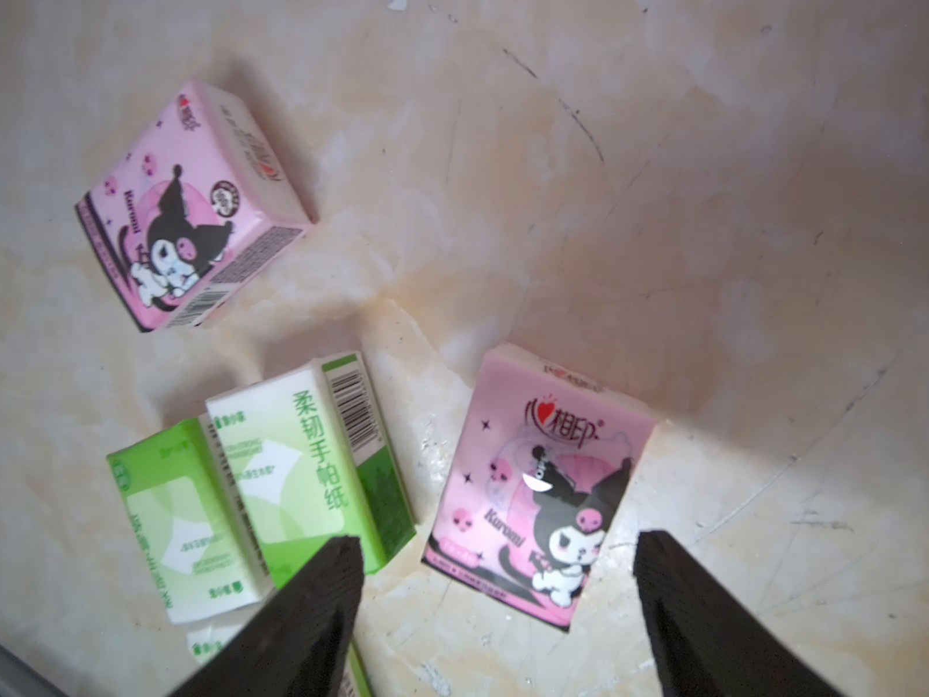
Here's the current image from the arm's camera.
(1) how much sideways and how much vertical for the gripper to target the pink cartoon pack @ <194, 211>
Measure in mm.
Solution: Left: 105 mm and up: 66 mm
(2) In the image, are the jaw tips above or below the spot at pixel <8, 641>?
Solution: Above
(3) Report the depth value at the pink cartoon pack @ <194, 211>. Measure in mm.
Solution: Approximately 136 mm
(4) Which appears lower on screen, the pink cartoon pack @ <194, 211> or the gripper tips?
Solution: The gripper tips
